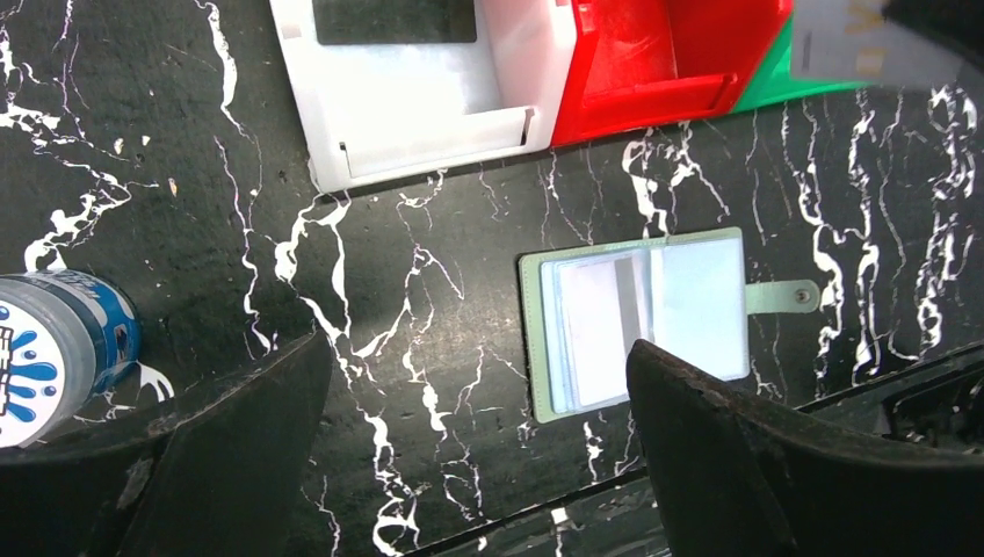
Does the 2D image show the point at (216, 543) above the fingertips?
No

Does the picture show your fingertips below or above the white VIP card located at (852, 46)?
Below

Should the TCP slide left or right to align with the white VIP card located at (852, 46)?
Right

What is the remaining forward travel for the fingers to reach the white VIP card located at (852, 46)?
0.103 m

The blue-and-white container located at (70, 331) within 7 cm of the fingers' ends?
No

